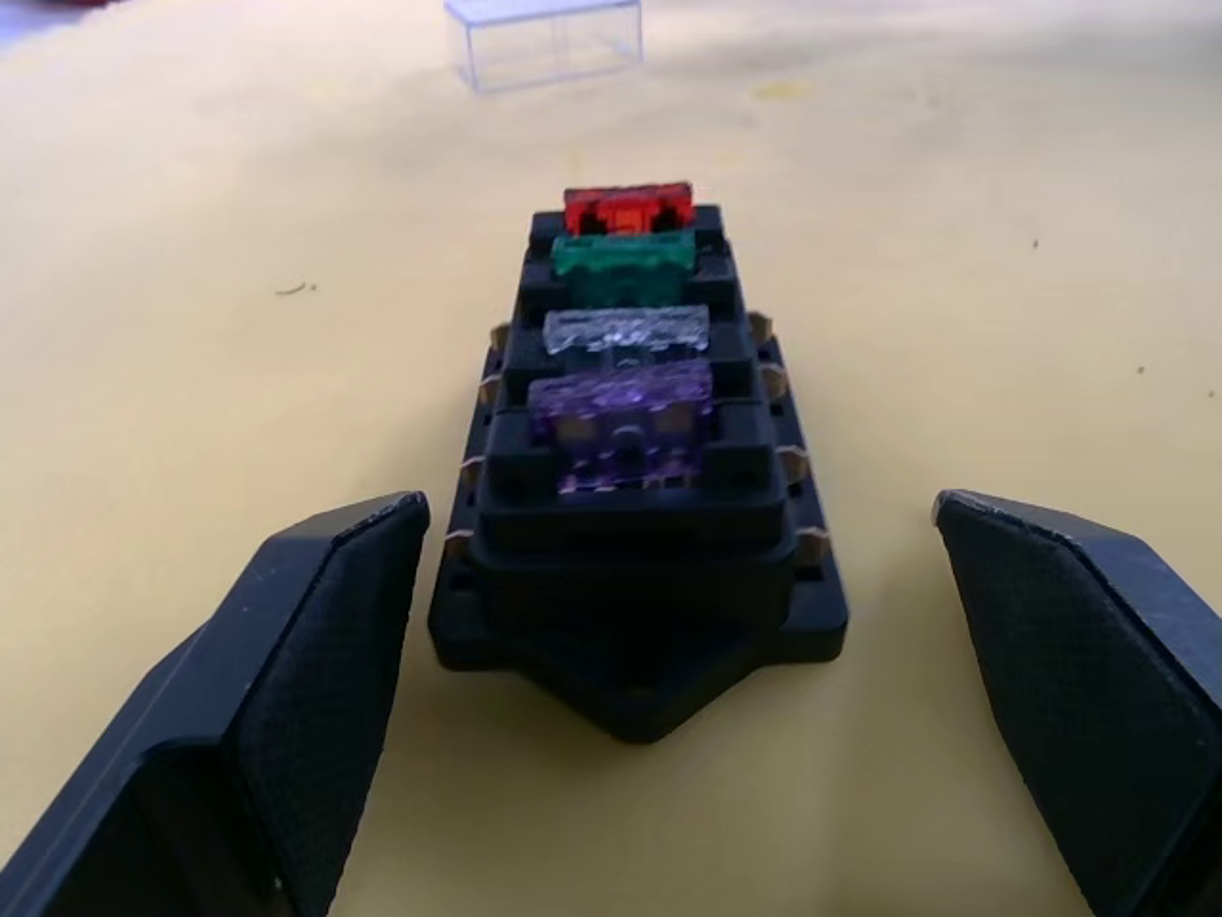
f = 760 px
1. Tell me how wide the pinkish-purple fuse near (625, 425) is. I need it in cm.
Close to 2.0cm.
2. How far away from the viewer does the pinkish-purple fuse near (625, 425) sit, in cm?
Looks like 8.7cm.
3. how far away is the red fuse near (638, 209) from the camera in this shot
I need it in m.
Roughly 0.126m.
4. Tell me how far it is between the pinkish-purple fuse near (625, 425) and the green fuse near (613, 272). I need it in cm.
Just about 3.7cm.
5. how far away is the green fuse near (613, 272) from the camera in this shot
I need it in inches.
Its depth is about 4.5in.
